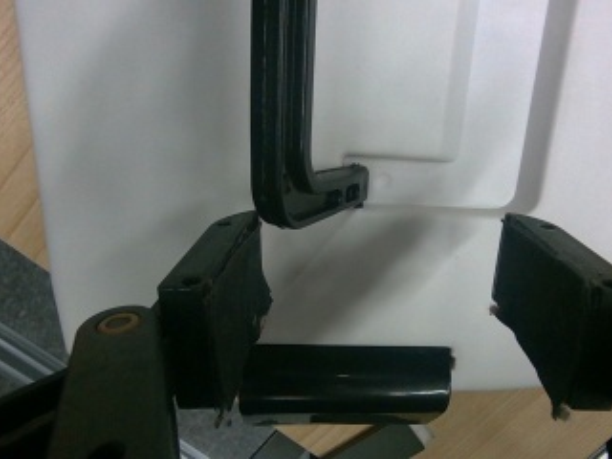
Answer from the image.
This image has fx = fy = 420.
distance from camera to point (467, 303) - 13 cm
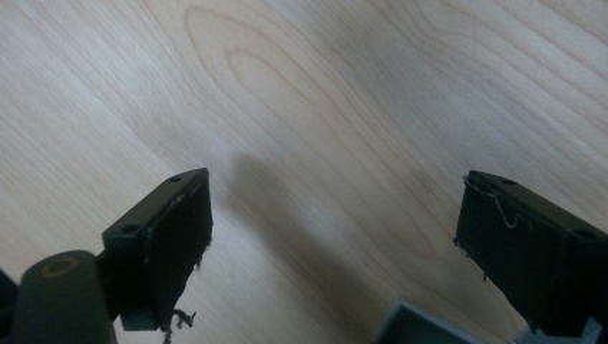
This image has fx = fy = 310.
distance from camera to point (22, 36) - 12 cm
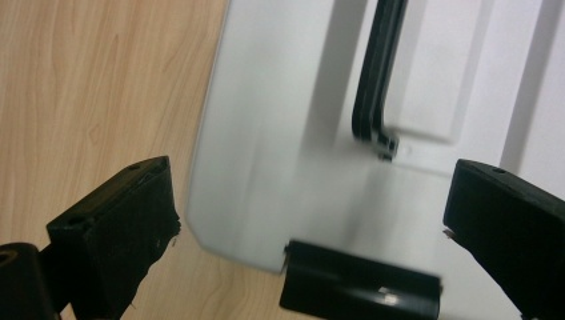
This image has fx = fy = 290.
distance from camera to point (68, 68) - 30 cm
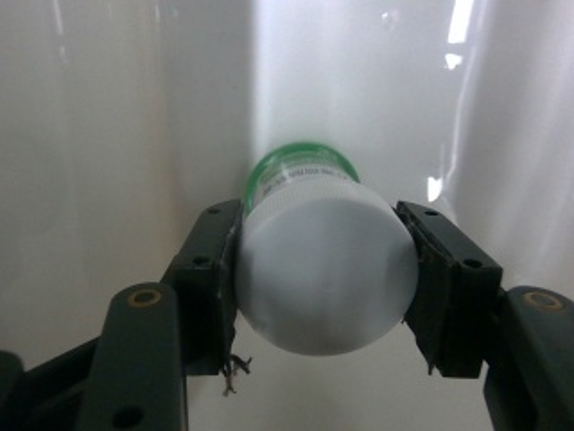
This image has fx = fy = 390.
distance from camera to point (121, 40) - 13 cm
